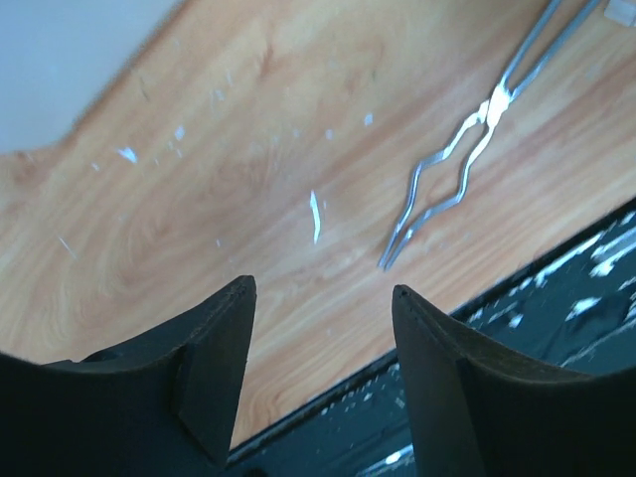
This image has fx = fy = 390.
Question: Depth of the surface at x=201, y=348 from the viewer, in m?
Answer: Depth: 0.085 metres.

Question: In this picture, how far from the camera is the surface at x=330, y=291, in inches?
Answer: It's roughly 10.9 inches from the lens.

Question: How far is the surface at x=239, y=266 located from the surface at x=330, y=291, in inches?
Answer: About 2.7 inches apart.

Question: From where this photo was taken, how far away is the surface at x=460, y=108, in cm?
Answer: 23.2 centimetres, roughly.

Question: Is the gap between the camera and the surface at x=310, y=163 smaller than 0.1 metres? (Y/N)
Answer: N.

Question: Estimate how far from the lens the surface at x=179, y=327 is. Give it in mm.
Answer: Approximately 94 millimetres.

